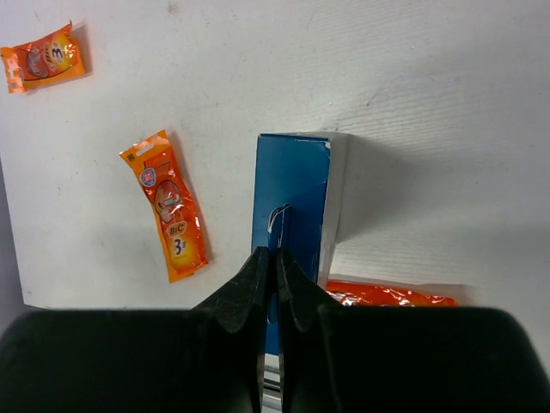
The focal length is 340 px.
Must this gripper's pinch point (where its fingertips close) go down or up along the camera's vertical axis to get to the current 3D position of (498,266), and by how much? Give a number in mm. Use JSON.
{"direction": "down", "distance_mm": 32}

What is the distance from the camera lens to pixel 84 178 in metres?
0.534

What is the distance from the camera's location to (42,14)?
1.732 ft

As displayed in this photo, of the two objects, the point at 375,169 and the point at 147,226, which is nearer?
the point at 375,169

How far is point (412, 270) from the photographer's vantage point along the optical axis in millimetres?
314

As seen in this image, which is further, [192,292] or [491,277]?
[192,292]

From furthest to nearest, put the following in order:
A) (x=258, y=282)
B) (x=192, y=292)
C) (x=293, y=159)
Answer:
(x=192, y=292) → (x=293, y=159) → (x=258, y=282)

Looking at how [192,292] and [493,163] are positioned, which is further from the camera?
[192,292]

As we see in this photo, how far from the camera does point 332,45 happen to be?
1.057 feet

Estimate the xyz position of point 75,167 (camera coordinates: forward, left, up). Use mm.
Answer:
(541, 319, 61)

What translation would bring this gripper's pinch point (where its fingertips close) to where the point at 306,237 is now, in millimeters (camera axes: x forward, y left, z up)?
(1, -18, 4)

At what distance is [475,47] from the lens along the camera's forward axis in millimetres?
268

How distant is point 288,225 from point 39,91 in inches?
23.89

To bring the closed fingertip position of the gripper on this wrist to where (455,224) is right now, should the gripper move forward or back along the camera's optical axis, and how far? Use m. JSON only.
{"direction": "forward", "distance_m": 0.143}

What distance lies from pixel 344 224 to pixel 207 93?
0.721ft

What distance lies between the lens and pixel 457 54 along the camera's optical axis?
275mm

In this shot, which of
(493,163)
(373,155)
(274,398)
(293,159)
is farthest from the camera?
(274,398)

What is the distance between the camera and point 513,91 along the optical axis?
0.260 meters

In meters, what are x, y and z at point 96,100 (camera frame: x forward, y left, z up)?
(0.495, 0.261, 0.155)

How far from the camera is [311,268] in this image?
6.03 inches

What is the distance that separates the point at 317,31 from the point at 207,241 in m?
0.269

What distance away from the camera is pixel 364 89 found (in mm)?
314

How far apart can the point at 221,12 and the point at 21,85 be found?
39.5 cm

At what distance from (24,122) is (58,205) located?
0.164 meters

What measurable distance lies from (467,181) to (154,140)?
34.8 centimetres

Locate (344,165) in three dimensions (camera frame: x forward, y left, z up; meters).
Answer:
(0.331, -0.069, 0.039)

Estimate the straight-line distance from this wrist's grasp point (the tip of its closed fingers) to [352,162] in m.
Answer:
0.205
